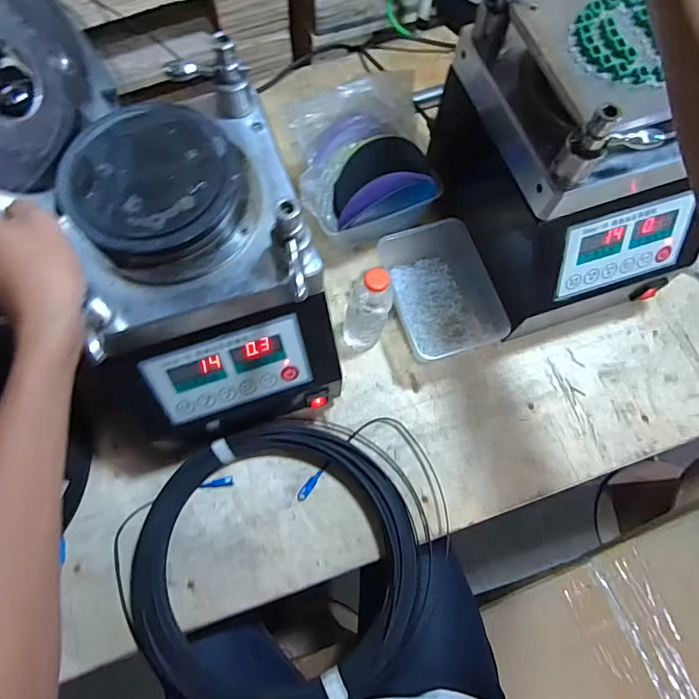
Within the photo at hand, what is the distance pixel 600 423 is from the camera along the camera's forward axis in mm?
616

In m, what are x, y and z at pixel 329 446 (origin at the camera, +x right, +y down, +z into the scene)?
(-0.025, 0.118, 0.551)

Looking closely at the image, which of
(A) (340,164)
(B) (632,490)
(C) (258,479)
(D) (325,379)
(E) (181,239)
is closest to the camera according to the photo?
(E) (181,239)

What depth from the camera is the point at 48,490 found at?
26.3 centimetres

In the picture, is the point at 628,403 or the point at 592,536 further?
the point at 592,536

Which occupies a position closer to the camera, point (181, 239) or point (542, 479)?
point (181, 239)

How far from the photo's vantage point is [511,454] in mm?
596

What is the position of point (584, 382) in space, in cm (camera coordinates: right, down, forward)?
(30.9, 4.6, 63.2)

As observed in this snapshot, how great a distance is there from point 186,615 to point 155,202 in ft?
1.461

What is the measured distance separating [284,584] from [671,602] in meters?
0.566

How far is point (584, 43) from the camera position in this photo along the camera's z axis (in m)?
0.446

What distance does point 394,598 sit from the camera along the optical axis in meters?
0.504

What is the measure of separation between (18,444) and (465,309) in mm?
542

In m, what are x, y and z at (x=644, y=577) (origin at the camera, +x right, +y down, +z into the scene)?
(0.431, 0.337, 0.690)

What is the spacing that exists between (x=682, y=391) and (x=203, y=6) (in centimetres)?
92.8

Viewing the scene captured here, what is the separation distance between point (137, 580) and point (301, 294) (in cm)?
39.8

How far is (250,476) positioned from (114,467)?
17.3 centimetres

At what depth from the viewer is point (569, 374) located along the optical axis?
63.3 centimetres

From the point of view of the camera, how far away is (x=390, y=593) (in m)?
0.506

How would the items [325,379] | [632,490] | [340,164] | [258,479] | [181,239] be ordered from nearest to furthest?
[181,239], [325,379], [258,479], [340,164], [632,490]

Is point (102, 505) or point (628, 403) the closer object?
point (102, 505)

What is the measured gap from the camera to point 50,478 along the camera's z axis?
0.870 ft

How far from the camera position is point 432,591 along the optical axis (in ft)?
1.761
